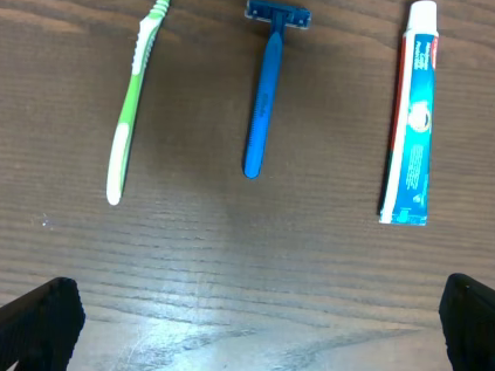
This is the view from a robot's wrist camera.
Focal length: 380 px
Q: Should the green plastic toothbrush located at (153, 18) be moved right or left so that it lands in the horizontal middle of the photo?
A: Right
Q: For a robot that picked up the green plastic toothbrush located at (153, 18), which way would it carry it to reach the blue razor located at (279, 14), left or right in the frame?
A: Right
